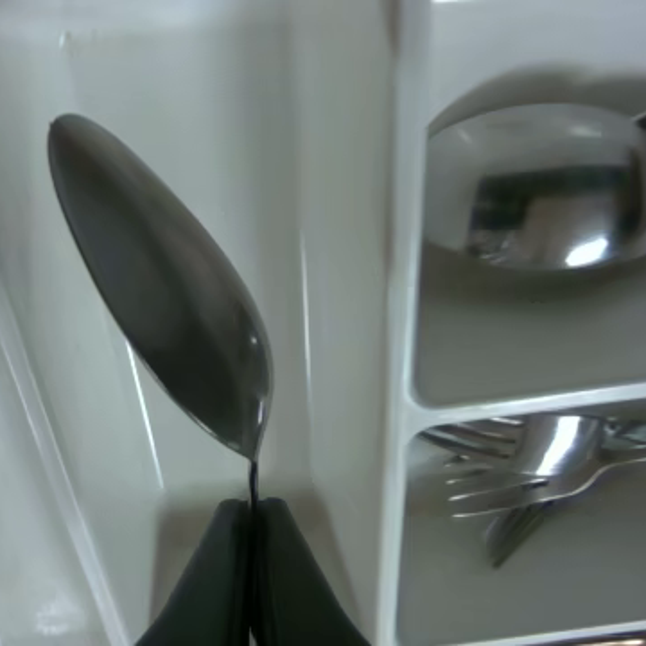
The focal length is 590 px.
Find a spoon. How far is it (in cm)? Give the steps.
Location: (546, 171)
Edge pixels: (628, 119), (628, 259)
Apparent size = 259 - 119 = 140 px
True size ≈ 3.6 cm
Distance from the camera = focal length × true size / apparent size = 590 × 3.6 / 140 = 15.2 cm
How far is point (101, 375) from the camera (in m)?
0.178
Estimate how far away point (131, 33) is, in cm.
13.2
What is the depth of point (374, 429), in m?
0.149
